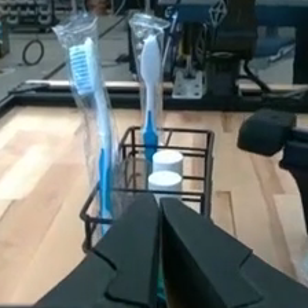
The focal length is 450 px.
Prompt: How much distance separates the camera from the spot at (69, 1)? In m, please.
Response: roughly 4.275 m

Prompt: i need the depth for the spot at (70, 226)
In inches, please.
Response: roughly 17.7 in

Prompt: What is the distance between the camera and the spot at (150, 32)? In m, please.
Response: roughly 0.307 m

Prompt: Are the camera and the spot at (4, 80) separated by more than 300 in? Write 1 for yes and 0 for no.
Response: 0

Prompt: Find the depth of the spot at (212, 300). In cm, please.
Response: roughly 6.8 cm

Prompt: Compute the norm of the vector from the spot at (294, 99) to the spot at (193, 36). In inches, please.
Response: roughly 8.0 in

